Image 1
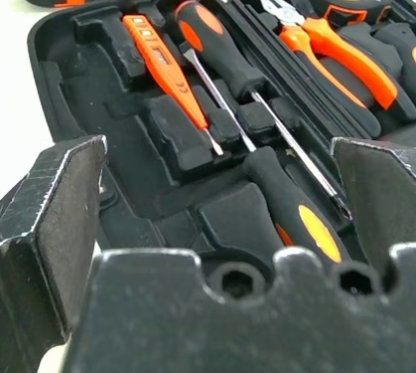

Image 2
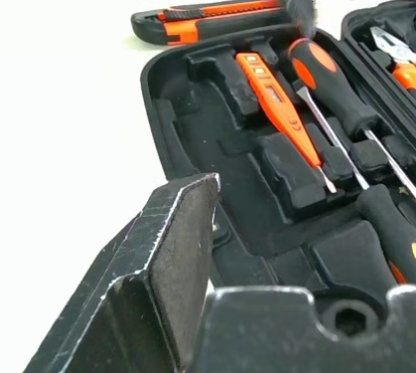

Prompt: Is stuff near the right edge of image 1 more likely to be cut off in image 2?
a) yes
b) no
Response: a

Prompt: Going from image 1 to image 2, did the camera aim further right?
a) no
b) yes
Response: a

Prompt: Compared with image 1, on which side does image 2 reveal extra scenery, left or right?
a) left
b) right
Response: a

